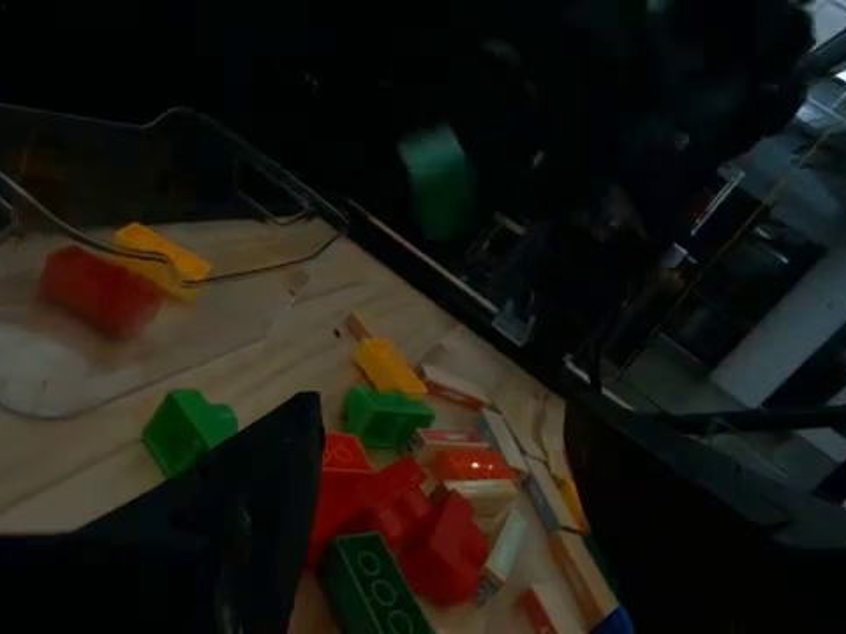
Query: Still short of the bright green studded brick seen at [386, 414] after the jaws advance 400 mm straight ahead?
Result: No.
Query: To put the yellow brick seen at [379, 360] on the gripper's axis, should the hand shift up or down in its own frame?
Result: Down.
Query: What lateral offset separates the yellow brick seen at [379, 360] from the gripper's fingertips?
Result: 27 mm left.
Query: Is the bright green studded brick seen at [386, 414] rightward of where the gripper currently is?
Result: No.
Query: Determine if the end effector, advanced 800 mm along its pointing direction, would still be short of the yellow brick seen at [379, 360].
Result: No.
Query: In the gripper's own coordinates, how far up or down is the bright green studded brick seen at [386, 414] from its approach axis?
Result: 149 mm down.
